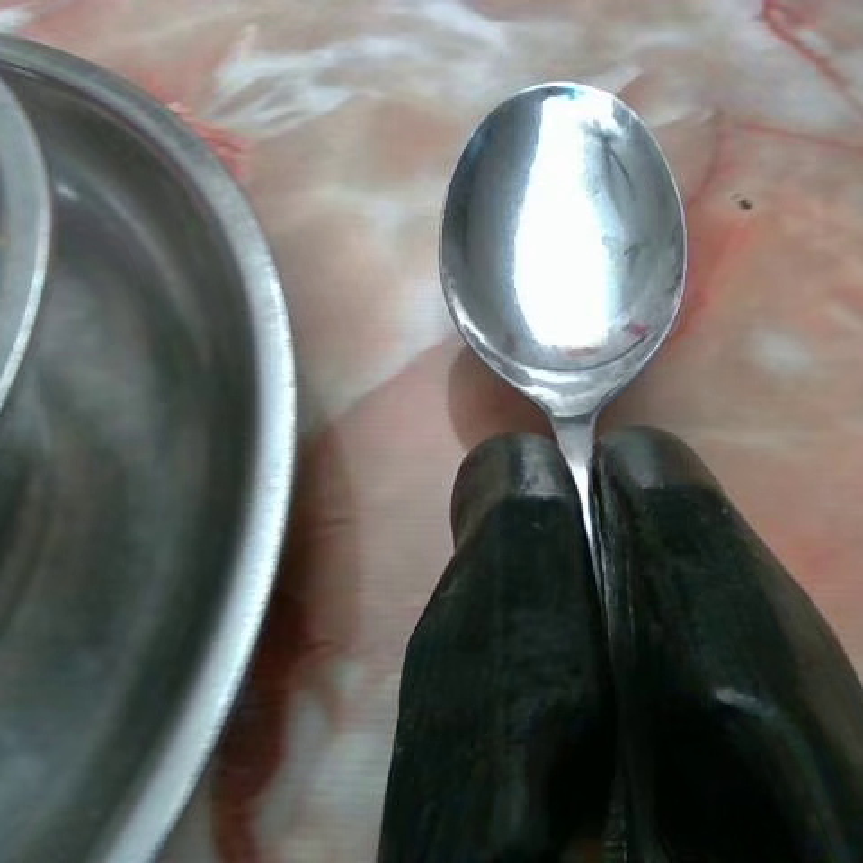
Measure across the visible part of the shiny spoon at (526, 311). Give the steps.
Actual size ≈ 3.4 cm
Opposite edges: (445, 288), (655, 350)
Size in pixels = √((655 - 445)² + (350 - 288)²) = 219 px
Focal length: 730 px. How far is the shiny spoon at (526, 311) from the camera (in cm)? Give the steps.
Distance from the camera = focal length · actual size / size in pixels = 730 · 3.4 / 219 = 11.3 cm
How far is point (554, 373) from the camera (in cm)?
11.0
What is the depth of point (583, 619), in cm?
6.5
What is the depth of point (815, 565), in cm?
10.9
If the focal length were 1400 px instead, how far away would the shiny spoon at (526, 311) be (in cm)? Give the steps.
Distance from the camera = focal length · actual size / size in pixels = 1400 · 3.4 / 219 = 21.7 cm
